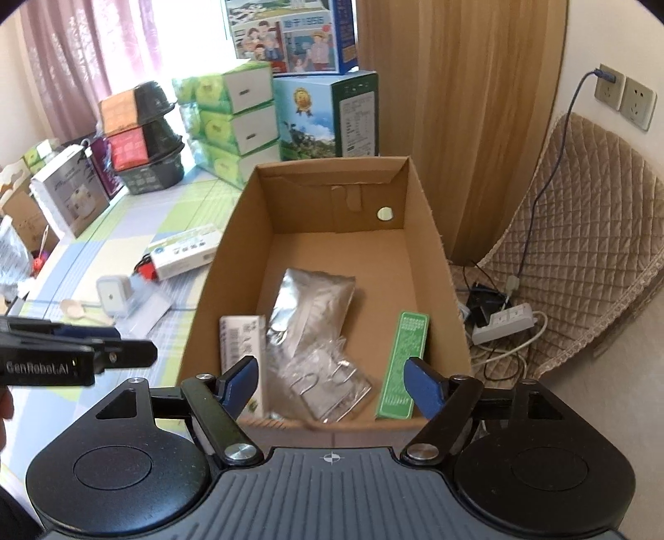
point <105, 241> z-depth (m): 0.53
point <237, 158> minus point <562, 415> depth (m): 0.45
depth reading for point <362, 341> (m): 0.36
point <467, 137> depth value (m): 0.64
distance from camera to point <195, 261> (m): 0.43
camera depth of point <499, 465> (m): 0.05
